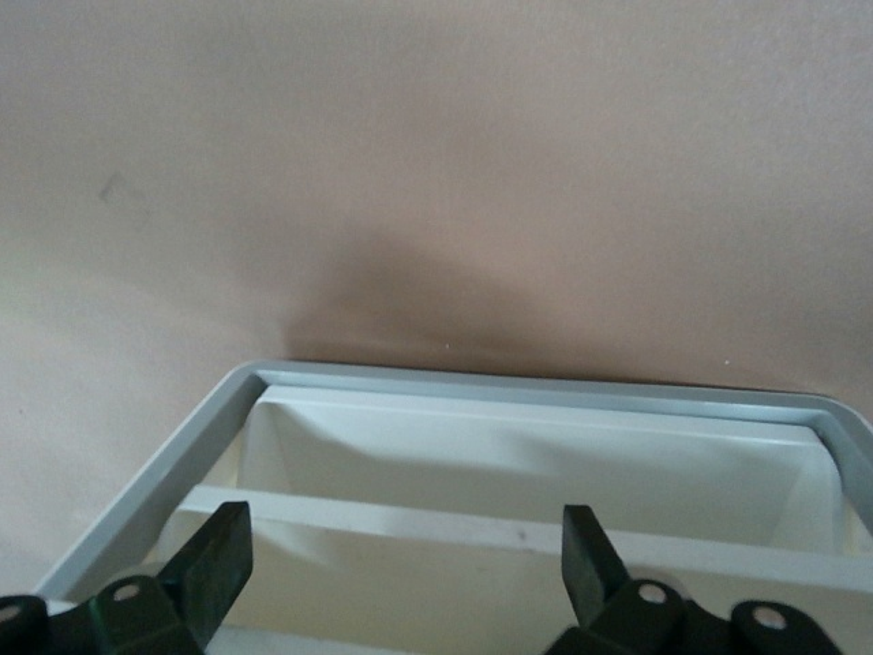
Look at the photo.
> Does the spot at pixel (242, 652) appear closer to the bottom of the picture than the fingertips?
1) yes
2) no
1
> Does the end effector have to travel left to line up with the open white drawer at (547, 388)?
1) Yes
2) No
2
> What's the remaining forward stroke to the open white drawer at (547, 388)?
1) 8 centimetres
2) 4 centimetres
1
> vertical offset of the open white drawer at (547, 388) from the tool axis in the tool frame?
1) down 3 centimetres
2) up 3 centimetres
2
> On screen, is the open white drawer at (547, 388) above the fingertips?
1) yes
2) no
1
